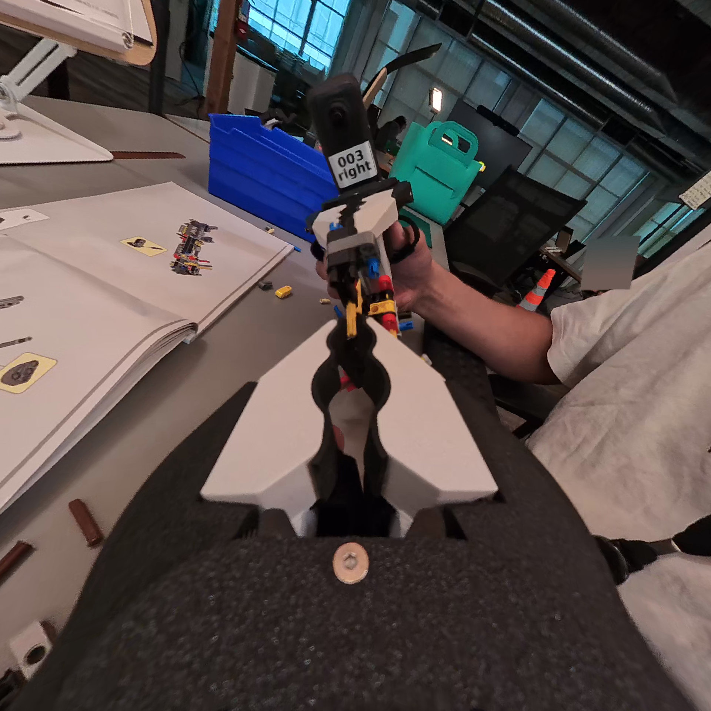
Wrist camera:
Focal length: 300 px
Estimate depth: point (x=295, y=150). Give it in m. about 0.596 m
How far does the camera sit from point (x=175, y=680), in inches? about 1.5 in
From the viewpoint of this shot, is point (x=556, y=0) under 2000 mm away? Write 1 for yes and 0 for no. 0
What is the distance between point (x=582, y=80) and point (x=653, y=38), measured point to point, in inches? about 37.8 in
